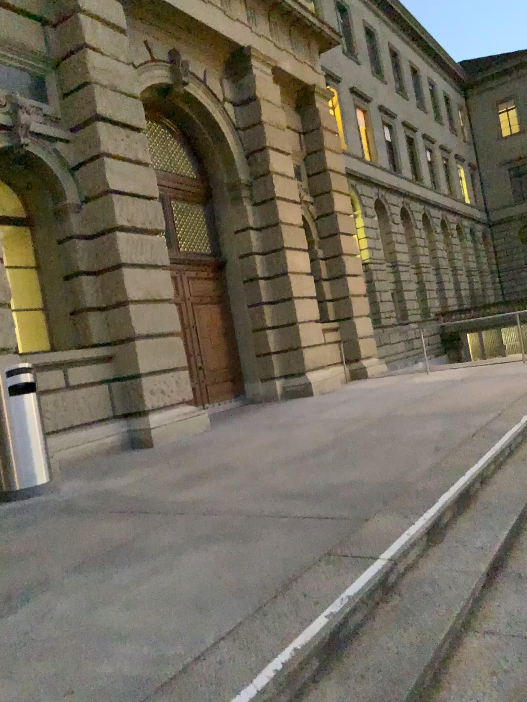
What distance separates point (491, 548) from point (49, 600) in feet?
7.11

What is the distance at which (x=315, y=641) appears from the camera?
2051 millimetres

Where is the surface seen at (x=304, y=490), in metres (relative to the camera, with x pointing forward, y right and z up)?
(4.04, 0.29, -1.02)

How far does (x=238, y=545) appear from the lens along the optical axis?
3135mm

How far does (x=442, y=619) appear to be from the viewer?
2.30 m

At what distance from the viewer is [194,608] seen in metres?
2.41

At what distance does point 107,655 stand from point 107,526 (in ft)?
6.12

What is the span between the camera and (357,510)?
3.41 metres

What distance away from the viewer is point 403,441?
491 centimetres

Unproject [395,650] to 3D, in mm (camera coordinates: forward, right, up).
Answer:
(2133, 486, -1120)

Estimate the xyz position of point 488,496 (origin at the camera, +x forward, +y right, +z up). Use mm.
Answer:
(3697, 1432, -969)

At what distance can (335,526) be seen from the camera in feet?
10.5

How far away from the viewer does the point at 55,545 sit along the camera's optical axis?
12.0 ft

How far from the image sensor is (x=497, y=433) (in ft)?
15.6
